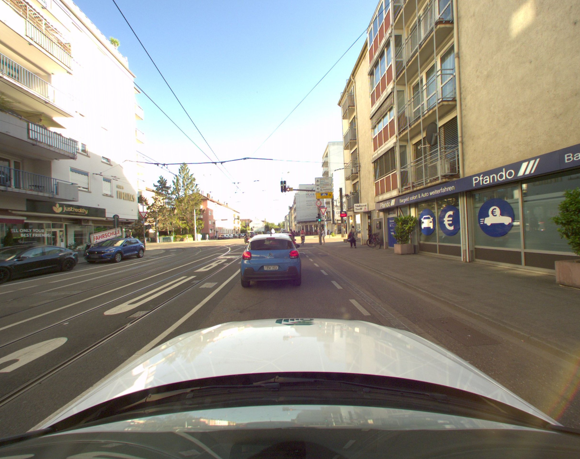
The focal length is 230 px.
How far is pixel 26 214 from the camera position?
45.3 feet

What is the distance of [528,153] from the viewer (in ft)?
19.9

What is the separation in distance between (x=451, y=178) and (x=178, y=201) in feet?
239

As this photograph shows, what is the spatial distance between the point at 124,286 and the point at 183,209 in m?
56.2

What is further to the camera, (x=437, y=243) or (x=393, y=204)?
(x=393, y=204)

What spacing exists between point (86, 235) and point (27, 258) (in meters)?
11.4

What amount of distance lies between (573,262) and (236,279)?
8.01 metres

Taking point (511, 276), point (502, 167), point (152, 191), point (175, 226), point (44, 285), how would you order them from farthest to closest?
point (175, 226) → point (152, 191) → point (44, 285) → point (502, 167) → point (511, 276)

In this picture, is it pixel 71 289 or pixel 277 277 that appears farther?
pixel 71 289

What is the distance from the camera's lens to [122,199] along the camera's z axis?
22172 mm

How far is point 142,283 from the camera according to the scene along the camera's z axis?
751cm

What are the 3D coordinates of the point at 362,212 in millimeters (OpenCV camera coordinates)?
(5839, -1309, 18747)

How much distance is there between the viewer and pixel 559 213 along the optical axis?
4538mm

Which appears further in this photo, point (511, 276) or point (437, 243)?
point (437, 243)

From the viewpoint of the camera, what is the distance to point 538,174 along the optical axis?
5.57 m

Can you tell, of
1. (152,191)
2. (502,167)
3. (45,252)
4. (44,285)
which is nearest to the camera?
(502,167)

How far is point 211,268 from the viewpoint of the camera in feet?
33.0

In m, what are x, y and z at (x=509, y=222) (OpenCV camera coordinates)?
(6.40, -0.19, 6.75)

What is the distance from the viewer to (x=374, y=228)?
1659cm

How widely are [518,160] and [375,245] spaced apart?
10.7 metres

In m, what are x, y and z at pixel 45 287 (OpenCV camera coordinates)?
(-8.14, 1.88, 7.81)

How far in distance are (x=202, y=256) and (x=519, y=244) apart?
15335mm

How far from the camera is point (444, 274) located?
6560 mm
